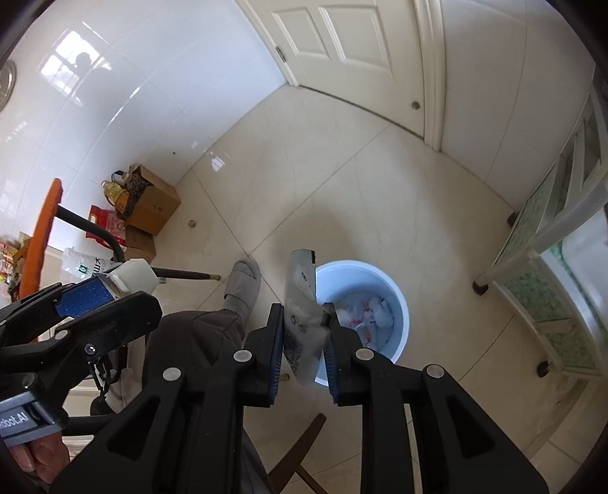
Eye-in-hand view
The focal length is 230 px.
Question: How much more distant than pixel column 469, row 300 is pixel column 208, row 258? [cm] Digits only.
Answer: 39.3

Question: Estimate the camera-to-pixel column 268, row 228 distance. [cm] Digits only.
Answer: 88.5

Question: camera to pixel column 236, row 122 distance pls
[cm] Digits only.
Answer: 122.0

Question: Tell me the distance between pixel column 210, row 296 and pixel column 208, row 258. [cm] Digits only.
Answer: 16.7

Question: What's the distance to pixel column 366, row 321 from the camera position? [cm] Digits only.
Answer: 59.6

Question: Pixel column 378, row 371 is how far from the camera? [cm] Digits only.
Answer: 7.1

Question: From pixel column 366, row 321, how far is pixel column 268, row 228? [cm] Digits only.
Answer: 49.8

